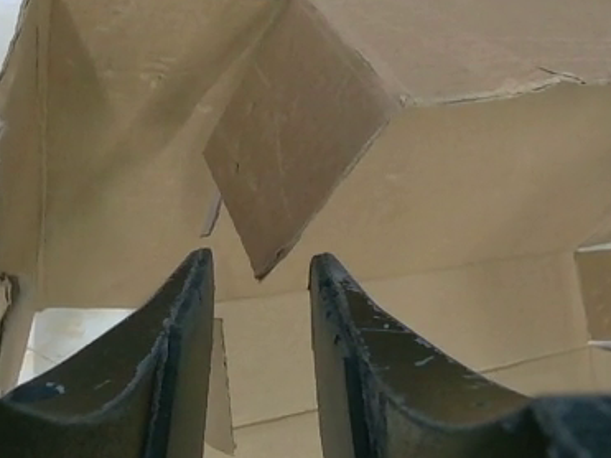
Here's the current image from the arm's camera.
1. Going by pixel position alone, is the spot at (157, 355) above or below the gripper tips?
below
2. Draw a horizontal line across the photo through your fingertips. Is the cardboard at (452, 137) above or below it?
above
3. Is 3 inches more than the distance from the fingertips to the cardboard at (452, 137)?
no
